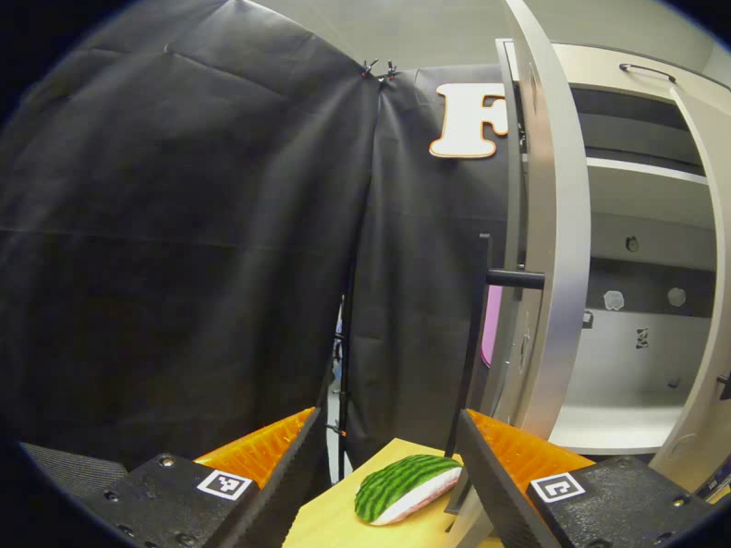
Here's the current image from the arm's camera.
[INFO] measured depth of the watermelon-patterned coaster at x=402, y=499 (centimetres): 38
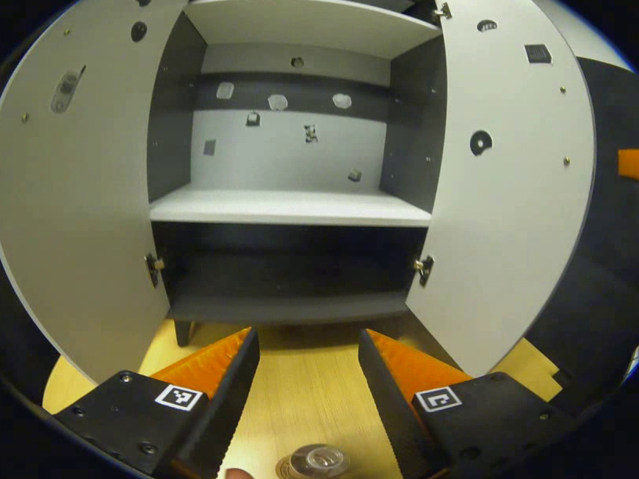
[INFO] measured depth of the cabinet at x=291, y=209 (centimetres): 36
